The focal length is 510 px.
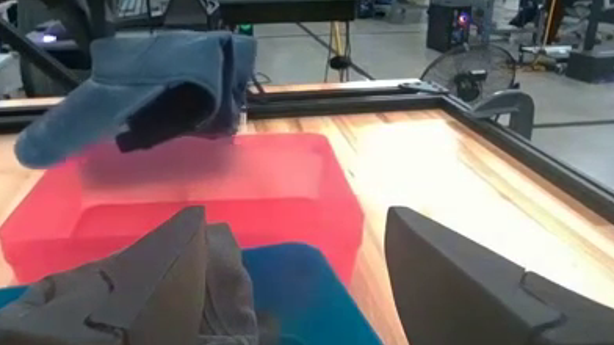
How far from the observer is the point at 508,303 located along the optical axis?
69 millimetres

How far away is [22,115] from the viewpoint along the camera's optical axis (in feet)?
2.351

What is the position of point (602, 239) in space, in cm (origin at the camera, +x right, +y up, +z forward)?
(25.5, -5.7, 47.5)

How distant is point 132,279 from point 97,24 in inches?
13.37

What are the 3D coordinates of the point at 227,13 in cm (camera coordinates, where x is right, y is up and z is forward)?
(-17.5, 34.9, 108.6)

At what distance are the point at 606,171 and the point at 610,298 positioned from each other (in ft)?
8.470

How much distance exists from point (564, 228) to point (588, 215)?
0.132 ft

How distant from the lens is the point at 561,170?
57.1 centimetres

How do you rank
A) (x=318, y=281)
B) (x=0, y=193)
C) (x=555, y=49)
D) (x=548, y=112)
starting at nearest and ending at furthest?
(x=318, y=281), (x=0, y=193), (x=548, y=112), (x=555, y=49)

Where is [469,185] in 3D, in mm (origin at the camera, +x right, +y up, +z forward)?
(170, -13, 564)

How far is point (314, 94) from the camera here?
0.826 metres

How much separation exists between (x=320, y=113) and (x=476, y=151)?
23.2cm

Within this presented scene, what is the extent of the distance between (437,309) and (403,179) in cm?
49.3

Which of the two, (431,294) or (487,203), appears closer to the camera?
(431,294)

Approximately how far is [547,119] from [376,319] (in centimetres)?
328.9

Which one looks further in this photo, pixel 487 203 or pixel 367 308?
pixel 487 203

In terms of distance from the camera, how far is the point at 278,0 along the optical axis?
1.090m

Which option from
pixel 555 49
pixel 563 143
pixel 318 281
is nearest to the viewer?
pixel 318 281

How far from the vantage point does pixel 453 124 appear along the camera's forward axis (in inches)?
29.09

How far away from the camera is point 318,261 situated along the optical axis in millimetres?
321

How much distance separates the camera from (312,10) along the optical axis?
111.7 cm

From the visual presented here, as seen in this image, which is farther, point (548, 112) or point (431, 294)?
point (548, 112)

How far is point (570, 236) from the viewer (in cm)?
47.9
